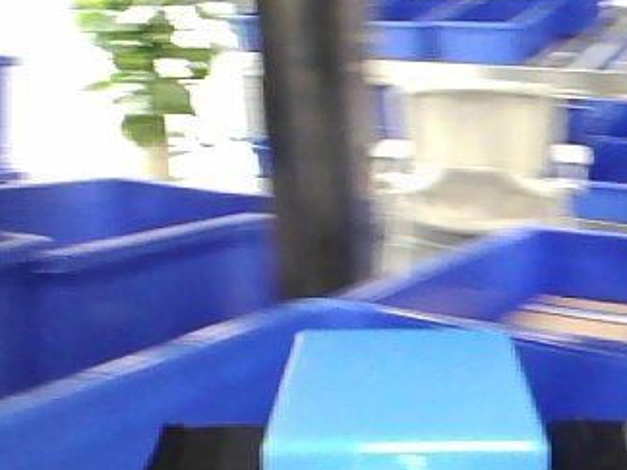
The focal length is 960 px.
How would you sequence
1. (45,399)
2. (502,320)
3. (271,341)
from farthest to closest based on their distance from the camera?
(502,320)
(271,341)
(45,399)

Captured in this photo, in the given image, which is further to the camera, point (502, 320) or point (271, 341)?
point (502, 320)

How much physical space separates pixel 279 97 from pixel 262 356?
34.5 centimetres

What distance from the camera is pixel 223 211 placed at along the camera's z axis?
117.4 centimetres

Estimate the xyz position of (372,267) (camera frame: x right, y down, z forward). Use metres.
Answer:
(0.054, 0.030, 0.877)

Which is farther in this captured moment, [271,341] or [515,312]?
[515,312]

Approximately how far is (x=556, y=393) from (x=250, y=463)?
1.634ft

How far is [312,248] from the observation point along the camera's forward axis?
870 millimetres

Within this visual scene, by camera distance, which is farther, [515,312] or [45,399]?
[515,312]

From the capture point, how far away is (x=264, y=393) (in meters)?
0.562

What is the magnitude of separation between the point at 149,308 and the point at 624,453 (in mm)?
822

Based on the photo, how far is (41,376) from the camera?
811 millimetres

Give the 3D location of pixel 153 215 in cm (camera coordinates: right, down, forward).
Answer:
(-19.3, -2.4, 118.3)

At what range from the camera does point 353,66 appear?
87.5cm

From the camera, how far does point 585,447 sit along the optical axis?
0.107 m

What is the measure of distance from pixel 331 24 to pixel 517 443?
0.787 metres

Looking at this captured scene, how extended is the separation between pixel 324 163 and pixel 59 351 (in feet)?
0.917

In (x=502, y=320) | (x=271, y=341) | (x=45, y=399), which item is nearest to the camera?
(x=45, y=399)

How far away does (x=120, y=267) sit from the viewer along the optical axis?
0.871 m

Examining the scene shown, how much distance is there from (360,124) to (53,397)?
0.477m

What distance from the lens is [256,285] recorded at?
101.5cm

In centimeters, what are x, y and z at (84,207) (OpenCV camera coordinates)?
(-28.3, -3.4, 121.5)

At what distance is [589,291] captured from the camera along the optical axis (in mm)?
995
